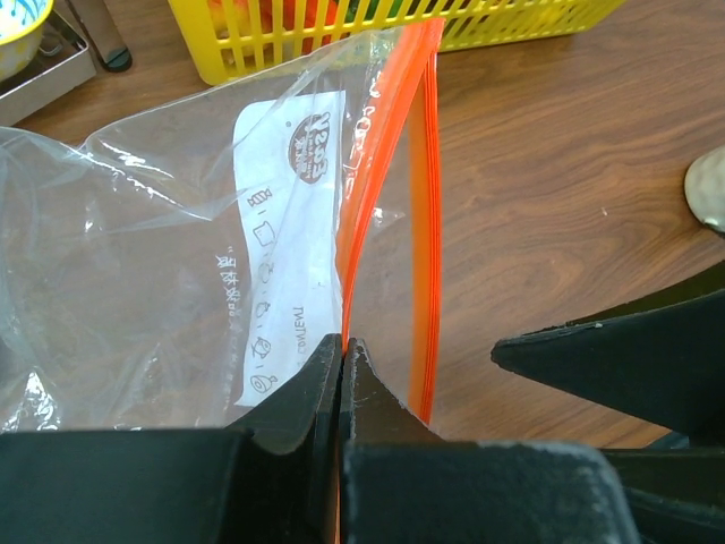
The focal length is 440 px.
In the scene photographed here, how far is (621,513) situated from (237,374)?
0.320 metres

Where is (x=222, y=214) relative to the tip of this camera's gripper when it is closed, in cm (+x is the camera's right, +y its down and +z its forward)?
(-10.4, -7.1, 18.8)

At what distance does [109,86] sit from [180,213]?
0.370 feet

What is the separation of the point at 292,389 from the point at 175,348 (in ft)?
0.837

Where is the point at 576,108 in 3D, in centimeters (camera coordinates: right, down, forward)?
(20.3, -16.5, 43.1)

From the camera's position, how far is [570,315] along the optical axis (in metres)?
0.390

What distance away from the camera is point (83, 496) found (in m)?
0.030

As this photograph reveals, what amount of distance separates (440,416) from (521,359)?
185 mm

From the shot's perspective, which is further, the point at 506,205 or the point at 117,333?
the point at 506,205

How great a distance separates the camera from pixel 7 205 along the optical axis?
0.296 meters

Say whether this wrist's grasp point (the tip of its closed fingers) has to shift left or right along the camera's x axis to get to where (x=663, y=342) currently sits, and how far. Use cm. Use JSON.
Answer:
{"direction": "right", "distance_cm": 10.8}

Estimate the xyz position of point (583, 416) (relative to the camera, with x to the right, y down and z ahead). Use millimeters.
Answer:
(184, 121, 375)

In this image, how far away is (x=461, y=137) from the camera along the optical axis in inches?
15.56

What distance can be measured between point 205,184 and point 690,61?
20.61 inches

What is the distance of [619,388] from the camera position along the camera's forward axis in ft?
0.548

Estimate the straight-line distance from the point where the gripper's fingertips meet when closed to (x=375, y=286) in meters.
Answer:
0.207

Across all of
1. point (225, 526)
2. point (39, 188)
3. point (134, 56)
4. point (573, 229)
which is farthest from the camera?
point (573, 229)

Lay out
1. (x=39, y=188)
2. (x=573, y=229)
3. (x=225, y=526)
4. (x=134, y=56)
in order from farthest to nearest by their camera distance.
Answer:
1. (x=573, y=229)
2. (x=134, y=56)
3. (x=39, y=188)
4. (x=225, y=526)

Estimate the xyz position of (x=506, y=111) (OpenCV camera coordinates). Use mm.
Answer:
(129, -154, 411)

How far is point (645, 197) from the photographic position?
1.415ft

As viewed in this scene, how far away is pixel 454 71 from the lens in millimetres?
406

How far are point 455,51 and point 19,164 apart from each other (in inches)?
14.37

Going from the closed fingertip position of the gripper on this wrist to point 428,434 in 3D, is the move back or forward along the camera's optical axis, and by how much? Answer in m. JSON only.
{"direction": "back", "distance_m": 0.072}

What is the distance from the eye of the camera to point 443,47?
387 millimetres

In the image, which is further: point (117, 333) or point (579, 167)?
point (579, 167)

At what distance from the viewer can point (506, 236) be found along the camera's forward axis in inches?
15.28

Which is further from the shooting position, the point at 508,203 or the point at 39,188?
the point at 508,203
